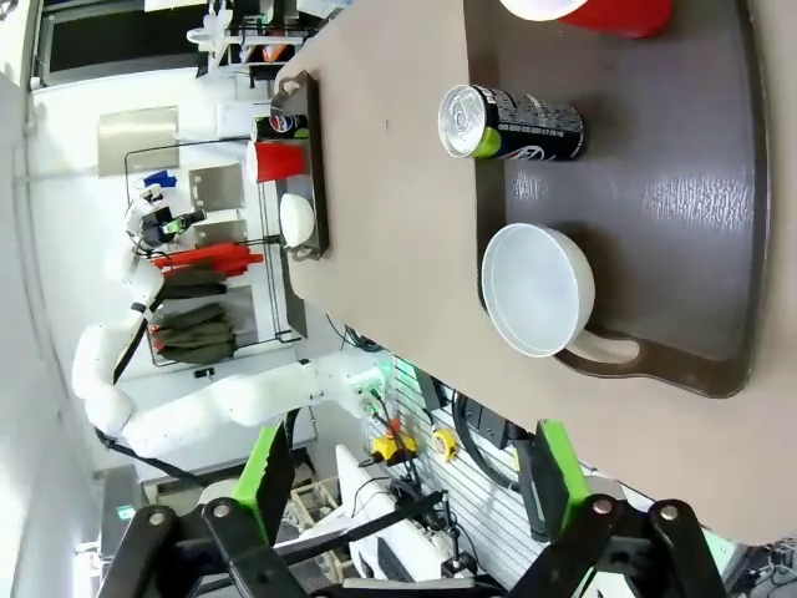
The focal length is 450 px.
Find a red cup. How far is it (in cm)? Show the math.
Pixel: (269, 161)
Edges: (275, 143), (275, 180)
Size in pixels = 180 − 143 = 37 px
Real size ≈ 7.7 cm
Distance = focal length × real size / size in pixels = 450 × 7.7 / 37 = 93.6 cm
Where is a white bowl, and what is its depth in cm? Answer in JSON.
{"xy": [538, 283], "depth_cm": 41.3}
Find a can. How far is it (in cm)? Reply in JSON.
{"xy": [482, 121], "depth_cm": 27.6}
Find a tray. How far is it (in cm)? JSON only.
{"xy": [663, 204], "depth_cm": 28.9}
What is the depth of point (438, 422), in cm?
94.5
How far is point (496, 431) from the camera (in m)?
0.752
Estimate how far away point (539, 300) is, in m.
0.408
